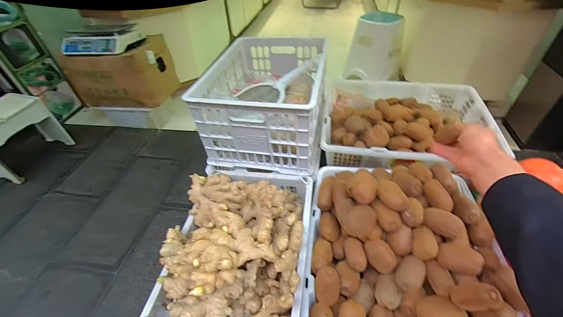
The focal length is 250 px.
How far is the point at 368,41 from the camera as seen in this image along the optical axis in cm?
168.7

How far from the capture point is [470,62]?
146.2 cm

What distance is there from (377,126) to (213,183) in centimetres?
46.0

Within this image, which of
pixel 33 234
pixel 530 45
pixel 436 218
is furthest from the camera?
pixel 530 45

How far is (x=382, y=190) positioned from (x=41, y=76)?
6.193ft

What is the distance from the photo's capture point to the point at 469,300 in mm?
390

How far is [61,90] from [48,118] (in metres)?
0.53

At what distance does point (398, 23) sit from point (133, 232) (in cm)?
183.5

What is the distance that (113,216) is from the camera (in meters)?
0.99

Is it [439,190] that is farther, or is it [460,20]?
[460,20]

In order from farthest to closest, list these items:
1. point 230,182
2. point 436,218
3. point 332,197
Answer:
point 230,182 → point 332,197 → point 436,218

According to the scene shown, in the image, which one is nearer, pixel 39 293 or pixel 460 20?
pixel 39 293

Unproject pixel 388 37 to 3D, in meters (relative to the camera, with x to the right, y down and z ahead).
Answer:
(0.683, -0.767, 1.611)

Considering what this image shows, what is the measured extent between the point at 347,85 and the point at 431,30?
109.0 centimetres

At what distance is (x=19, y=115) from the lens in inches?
42.49

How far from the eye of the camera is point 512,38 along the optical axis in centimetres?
125.7

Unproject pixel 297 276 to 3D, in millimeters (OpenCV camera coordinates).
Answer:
(27, 203, 435)

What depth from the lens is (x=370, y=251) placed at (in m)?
0.47

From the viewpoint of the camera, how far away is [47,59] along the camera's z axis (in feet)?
4.81

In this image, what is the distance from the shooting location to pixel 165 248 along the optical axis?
0.46 meters

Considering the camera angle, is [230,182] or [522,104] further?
[522,104]

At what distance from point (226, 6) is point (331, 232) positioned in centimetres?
227.6

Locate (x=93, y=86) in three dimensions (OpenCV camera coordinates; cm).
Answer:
(-98.7, -37.5, 132.8)
